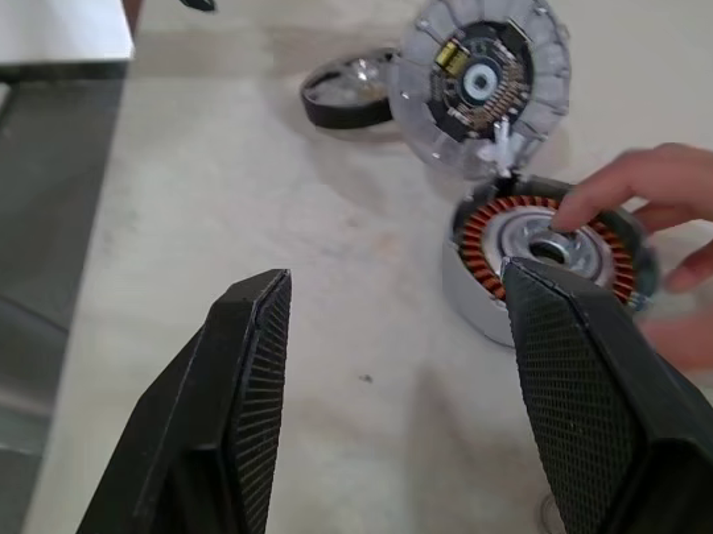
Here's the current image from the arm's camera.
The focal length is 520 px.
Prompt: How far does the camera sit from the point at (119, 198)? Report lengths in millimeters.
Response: 280

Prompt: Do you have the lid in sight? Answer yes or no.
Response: yes

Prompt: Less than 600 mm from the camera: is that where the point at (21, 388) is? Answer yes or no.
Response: yes

